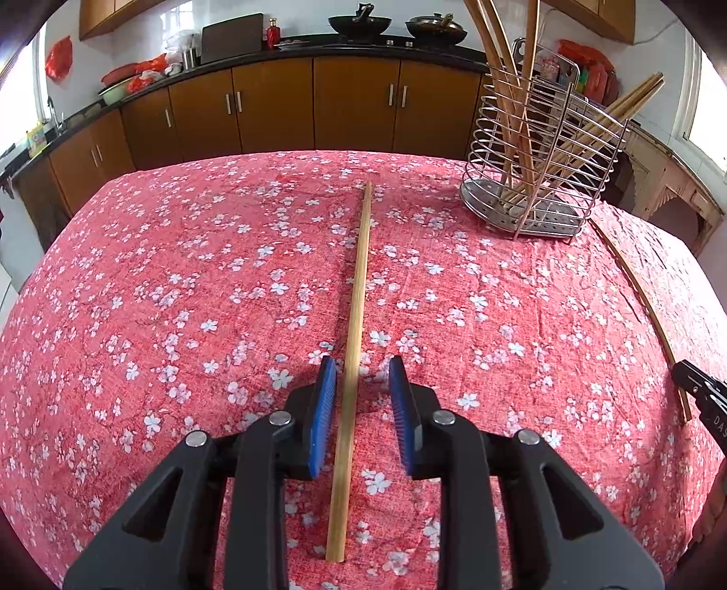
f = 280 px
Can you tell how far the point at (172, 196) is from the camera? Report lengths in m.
approx. 0.233 m

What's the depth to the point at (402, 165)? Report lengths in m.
approx. 0.276 m

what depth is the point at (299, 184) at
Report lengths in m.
approx. 0.243 m

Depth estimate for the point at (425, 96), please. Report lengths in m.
approx. 1.020 m

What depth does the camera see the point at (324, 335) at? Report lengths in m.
approx. 0.143 m

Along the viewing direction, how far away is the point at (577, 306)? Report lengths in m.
approx. 0.165 m

